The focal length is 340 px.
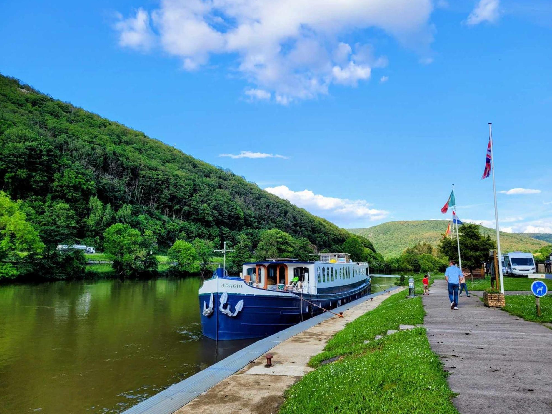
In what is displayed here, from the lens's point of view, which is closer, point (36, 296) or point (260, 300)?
point (260, 300)

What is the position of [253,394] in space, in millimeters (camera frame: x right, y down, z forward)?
(-440, 3661, 6732)

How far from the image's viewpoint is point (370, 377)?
5.70 m

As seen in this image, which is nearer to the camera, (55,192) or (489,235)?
(489,235)

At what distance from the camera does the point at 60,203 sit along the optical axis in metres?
68.3

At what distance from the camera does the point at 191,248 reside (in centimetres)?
7230

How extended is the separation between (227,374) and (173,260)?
212ft

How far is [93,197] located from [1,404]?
78.3 metres

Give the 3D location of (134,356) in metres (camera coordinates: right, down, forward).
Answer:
(-5.66, 6.00, 13.80)

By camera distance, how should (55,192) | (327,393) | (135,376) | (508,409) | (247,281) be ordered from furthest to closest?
(55,192)
(247,281)
(135,376)
(327,393)
(508,409)

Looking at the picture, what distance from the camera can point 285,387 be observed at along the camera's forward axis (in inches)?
275

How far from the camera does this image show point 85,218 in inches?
2950

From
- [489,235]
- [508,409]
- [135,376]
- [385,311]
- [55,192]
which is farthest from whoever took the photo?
[55,192]

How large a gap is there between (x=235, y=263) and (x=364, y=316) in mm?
59849

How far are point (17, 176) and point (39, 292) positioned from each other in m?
51.7

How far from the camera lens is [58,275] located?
157 ft

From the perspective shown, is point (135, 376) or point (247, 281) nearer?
point (135, 376)

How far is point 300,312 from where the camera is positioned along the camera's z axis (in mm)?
19232

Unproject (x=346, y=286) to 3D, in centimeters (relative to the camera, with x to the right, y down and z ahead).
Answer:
(607, 692, 2989)

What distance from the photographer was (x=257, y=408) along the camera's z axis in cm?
597

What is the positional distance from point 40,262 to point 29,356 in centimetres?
3964

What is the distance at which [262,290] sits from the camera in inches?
660

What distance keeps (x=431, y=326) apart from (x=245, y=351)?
5756 millimetres
